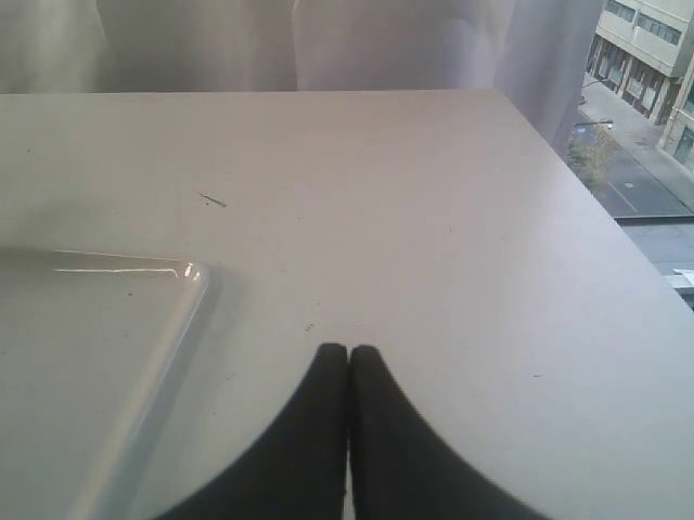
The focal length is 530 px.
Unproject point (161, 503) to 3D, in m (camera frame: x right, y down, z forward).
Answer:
(-0.087, 0.126, 0.255)

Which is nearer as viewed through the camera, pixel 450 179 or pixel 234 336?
pixel 234 336

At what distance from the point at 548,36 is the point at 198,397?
2.026 feet

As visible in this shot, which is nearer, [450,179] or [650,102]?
[450,179]

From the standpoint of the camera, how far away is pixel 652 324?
34.2 cm

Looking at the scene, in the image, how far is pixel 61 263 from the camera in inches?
15.57

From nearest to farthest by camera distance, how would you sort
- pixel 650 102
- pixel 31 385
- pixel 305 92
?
1. pixel 31 385
2. pixel 305 92
3. pixel 650 102

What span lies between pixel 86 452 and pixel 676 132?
8.823 feet

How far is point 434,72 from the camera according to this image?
0.717 m

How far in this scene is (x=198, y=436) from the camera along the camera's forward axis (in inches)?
11.15

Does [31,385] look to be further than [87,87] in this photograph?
No

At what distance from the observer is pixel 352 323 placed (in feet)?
1.137

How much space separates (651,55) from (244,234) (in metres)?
2.671

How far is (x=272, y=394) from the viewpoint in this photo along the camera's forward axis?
303 mm

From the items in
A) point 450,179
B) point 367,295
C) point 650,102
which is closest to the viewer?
point 367,295

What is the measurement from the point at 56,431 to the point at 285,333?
5.26 inches

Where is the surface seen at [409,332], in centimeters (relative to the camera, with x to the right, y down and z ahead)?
(4.0, 6.1, 34.0)

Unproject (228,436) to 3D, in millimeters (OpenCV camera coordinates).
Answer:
(-62, 105, 283)

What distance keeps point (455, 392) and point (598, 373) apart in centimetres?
8.5

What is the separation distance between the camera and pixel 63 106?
25.40 inches

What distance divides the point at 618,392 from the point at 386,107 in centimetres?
42.9

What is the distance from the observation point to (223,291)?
1.219ft

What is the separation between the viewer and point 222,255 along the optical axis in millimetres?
405
